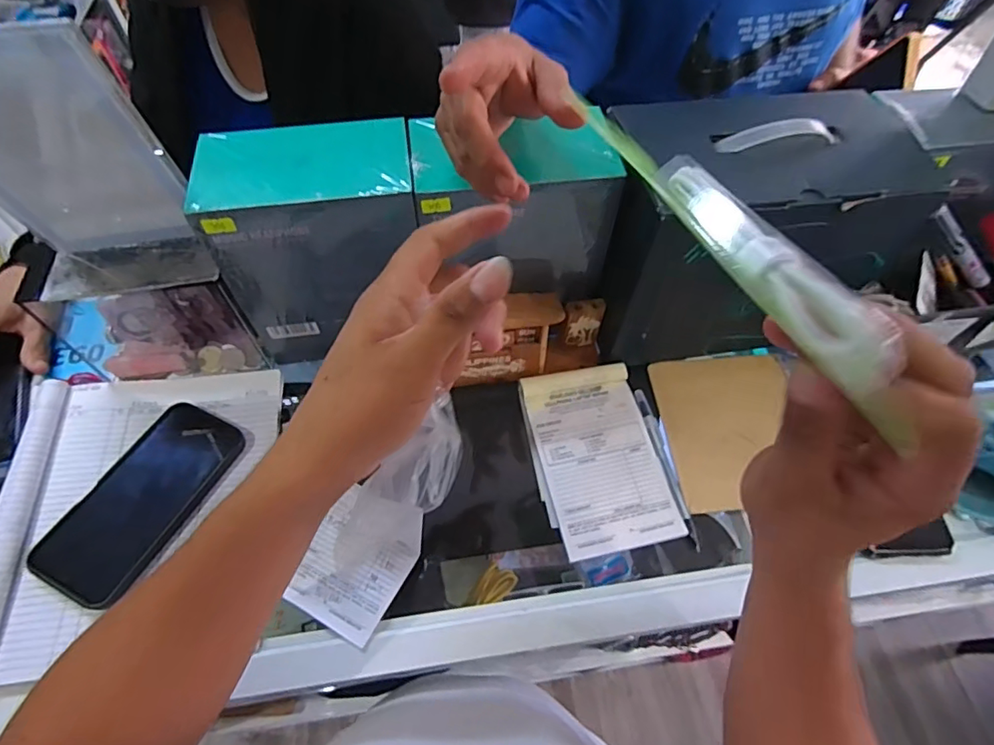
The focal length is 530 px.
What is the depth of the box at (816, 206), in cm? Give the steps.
Edges: (621, 199), (945, 199)
Actual size ≈ 30.3 cm
Size in pixels = 945 − 621 = 324 px
Distance = focal length × actual size ÷ size in pixels = 530 × 30.3 ÷ 324 = 49.6 cm
